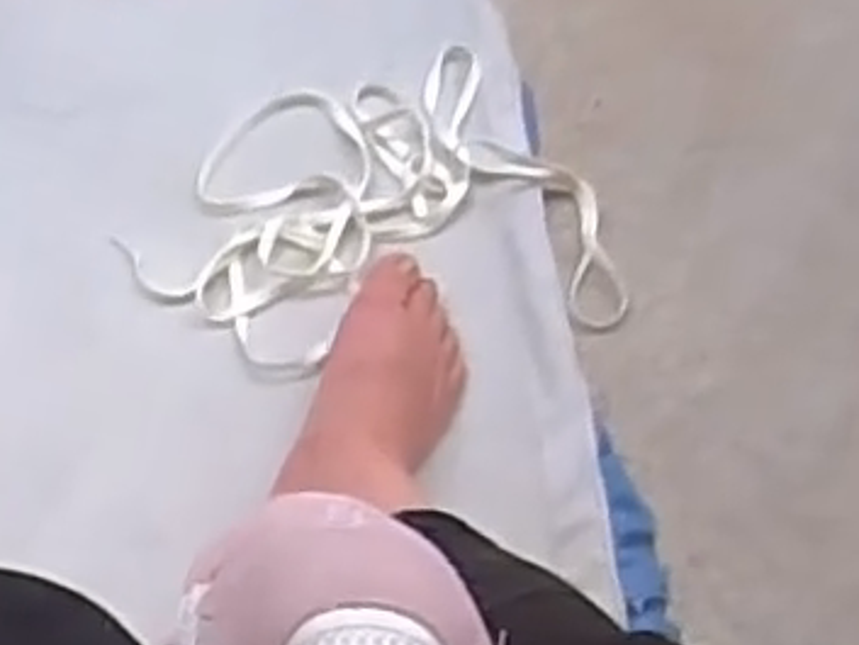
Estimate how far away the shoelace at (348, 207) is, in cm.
88.4
